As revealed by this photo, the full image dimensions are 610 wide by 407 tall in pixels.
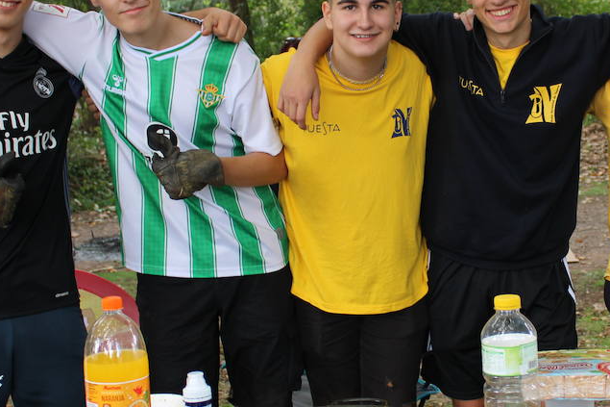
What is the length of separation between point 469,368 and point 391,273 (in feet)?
1.48

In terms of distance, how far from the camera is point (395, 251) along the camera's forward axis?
11.6 ft

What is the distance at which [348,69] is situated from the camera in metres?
3.51

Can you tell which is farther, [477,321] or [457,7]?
[457,7]

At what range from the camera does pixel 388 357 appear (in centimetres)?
359

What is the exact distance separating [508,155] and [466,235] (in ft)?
1.00

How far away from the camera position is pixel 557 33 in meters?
3.49

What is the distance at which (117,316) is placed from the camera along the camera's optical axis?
2.40 metres

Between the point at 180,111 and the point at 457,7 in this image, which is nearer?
the point at 180,111

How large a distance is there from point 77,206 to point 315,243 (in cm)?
1057

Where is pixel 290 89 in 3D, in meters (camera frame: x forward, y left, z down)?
(3.44, 0.04, -0.37)

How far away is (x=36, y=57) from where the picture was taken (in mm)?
3768

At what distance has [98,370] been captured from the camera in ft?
7.56

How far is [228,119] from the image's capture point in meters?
3.59

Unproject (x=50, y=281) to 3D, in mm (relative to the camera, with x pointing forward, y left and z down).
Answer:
(3724, 867, 268)

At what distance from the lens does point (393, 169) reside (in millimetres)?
3504

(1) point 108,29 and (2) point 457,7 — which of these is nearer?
(1) point 108,29

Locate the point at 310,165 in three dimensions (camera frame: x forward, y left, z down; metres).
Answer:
(3.55, -0.02, -0.13)

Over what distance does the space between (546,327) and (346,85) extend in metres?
1.07

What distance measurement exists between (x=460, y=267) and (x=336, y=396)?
26.2 inches

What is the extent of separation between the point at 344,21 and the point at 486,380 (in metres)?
1.44
